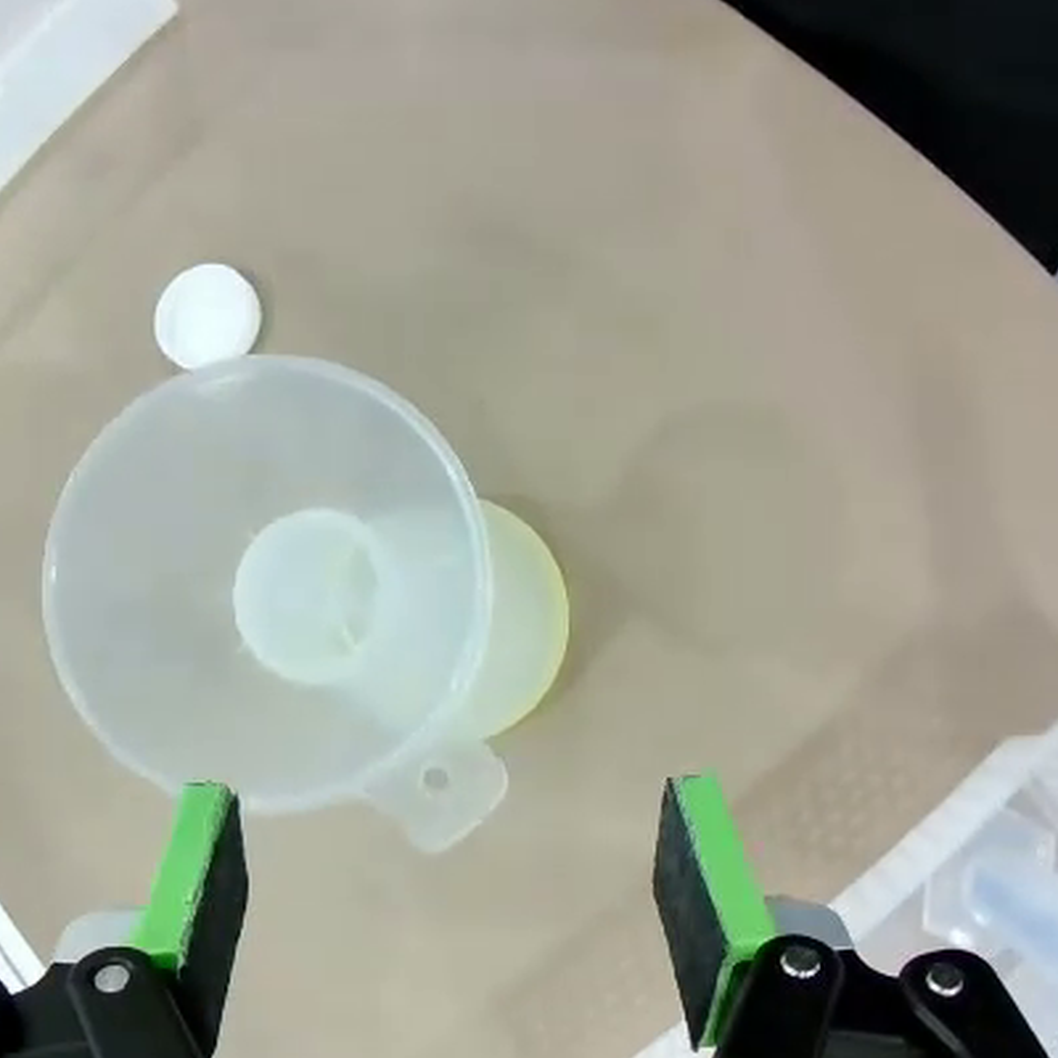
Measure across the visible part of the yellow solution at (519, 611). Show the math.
Actual size ≈ 8.3 cm
Edge pixels: (504, 730), (531, 528)
Size in pixels = sqrt((531 - 504)^2 + (730 - 528)^2) = 204 px
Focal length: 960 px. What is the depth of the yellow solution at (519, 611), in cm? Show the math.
Depth = focal length * actual size / size in pixels = 960 * 8.3 / 204 = 39.1 cm
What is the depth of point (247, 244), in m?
0.462
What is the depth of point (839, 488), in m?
0.377
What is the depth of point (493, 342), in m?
0.423
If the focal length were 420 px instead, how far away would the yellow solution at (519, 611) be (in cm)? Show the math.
Depth = focal length * actual size / size in pixels = 420 * 8.3 / 204 = 17.1 cm
